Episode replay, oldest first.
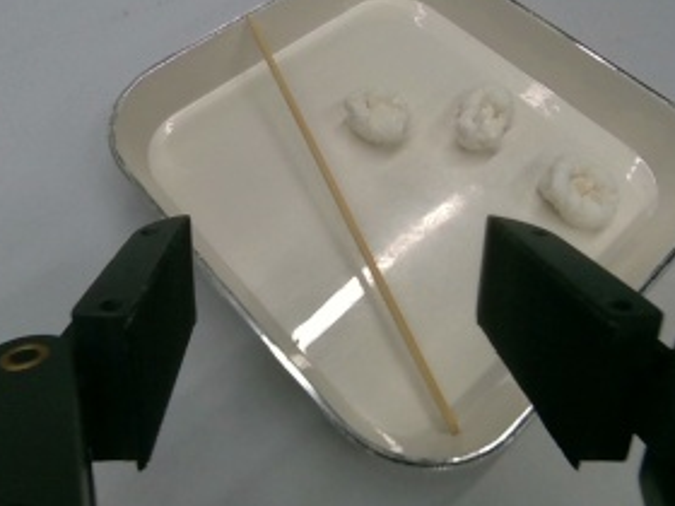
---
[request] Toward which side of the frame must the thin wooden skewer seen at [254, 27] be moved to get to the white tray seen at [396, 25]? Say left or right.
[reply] Right
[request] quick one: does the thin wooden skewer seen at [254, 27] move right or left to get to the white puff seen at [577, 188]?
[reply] Right
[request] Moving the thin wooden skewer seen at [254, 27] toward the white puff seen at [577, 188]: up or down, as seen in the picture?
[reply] Down
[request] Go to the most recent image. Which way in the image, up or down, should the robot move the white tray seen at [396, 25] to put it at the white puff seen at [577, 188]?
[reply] Down
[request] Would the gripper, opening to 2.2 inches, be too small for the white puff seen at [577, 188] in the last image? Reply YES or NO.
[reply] NO
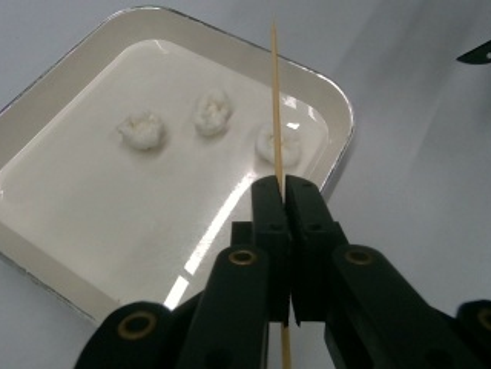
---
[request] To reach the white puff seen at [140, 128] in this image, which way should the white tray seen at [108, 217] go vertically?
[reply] Up
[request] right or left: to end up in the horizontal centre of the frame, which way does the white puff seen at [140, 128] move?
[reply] Right
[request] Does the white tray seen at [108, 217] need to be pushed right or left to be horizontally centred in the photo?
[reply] Right
